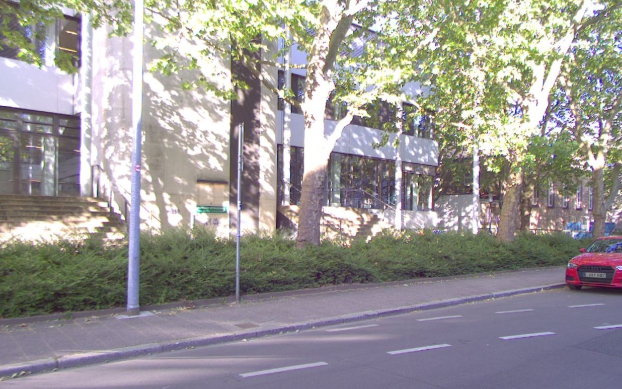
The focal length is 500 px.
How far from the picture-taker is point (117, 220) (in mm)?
15209

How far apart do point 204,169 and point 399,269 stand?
28.0 feet

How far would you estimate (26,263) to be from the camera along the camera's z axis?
7681 millimetres

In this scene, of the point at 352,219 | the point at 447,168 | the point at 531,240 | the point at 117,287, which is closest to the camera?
the point at 117,287

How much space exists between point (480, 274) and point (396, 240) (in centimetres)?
266

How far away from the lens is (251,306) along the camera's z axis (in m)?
8.72

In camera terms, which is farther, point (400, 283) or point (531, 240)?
point (531, 240)

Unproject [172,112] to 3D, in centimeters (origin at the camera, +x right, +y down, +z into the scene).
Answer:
(-472, -267, 1722)

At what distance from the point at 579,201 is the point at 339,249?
2103 inches

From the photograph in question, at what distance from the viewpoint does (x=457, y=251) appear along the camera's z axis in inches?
590

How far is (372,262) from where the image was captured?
41.4 feet

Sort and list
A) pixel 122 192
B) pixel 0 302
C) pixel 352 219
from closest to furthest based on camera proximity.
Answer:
pixel 0 302, pixel 122 192, pixel 352 219

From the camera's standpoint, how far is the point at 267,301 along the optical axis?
9.20m

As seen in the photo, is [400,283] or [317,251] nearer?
[317,251]

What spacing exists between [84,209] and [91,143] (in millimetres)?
3278

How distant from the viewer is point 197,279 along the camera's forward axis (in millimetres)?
9041

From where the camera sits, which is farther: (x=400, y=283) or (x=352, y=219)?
(x=352, y=219)

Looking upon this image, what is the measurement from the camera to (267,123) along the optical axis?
1980cm

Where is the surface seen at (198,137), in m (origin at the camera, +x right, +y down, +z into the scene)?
(-4.01, -1.95, 17.83)

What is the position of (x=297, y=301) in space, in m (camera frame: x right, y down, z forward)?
(-0.26, 1.93, 9.30)

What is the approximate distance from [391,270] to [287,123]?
10.8 m

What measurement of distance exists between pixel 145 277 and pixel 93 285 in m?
1.00

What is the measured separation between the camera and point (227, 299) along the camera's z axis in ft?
30.1
